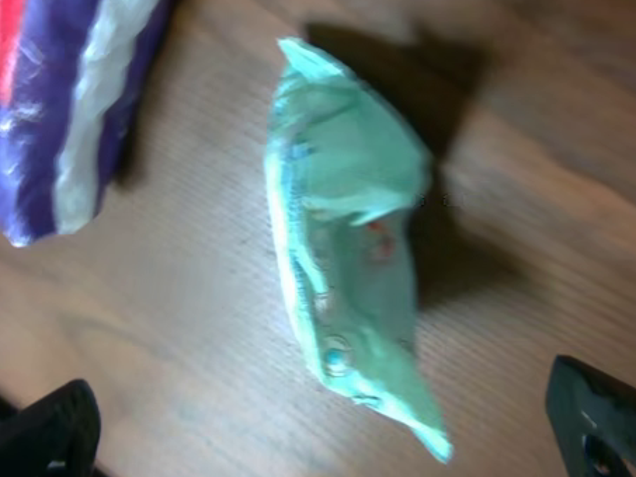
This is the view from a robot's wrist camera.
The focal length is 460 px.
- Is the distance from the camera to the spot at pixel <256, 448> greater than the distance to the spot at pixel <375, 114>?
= yes
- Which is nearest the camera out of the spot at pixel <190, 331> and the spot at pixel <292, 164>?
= spot at pixel <292, 164>
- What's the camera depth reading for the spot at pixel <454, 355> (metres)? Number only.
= 0.188
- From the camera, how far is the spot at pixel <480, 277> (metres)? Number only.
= 0.168
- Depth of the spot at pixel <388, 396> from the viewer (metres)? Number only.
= 0.144
